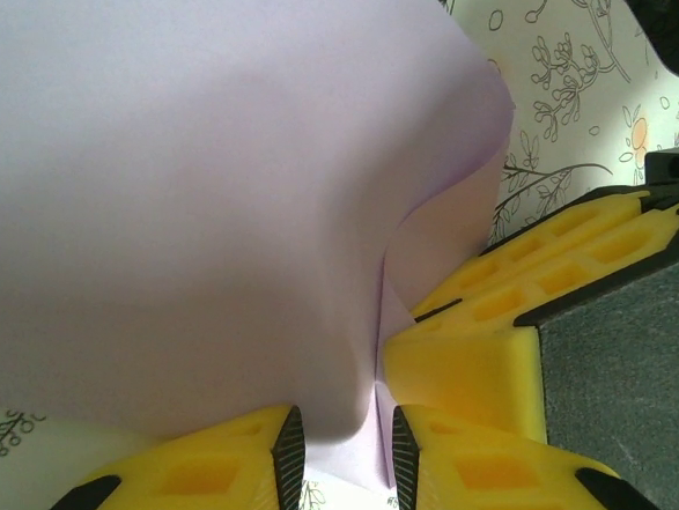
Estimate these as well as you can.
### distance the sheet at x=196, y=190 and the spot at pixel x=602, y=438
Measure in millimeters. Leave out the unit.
80

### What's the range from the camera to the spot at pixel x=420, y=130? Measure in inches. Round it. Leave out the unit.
4

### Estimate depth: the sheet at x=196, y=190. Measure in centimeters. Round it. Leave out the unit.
8

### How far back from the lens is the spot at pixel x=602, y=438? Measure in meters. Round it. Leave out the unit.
0.08

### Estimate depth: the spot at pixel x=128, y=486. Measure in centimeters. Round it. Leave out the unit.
6

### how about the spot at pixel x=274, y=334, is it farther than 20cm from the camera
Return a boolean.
false

